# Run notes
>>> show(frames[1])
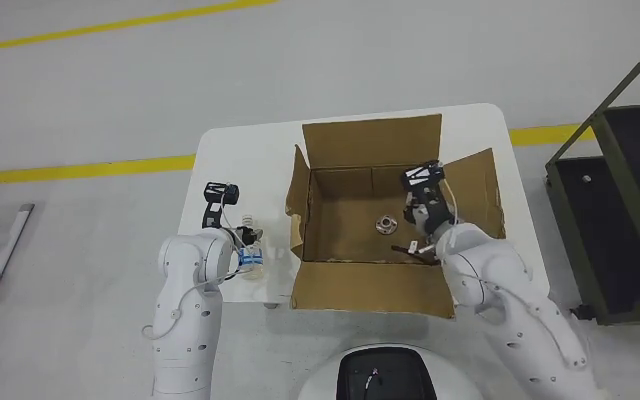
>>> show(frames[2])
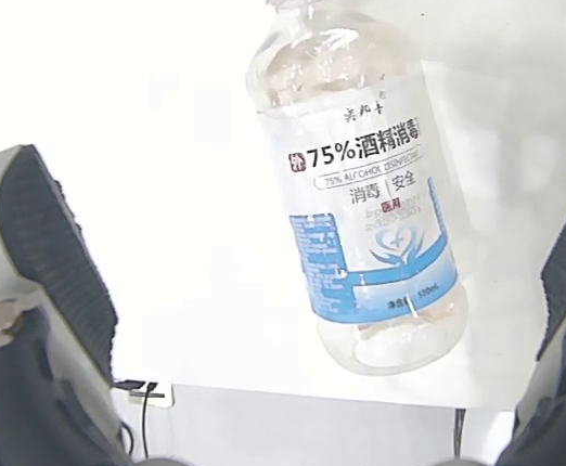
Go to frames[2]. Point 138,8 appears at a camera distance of ten inches.
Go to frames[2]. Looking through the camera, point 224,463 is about forty-six inches away.
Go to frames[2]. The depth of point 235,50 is ten inches.
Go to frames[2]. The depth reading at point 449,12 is nine inches.
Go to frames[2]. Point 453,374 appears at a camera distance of eleven inches.
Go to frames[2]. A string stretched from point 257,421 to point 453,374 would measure thirty-five inches.
